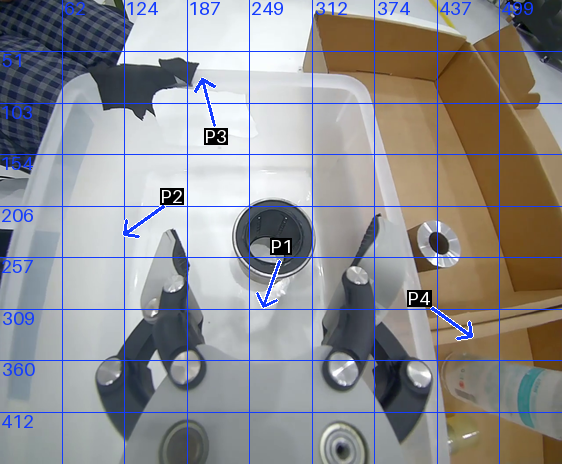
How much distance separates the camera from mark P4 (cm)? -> 12.2
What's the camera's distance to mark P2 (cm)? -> 17.8
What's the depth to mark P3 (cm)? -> 12.8
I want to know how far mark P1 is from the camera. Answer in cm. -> 17.8
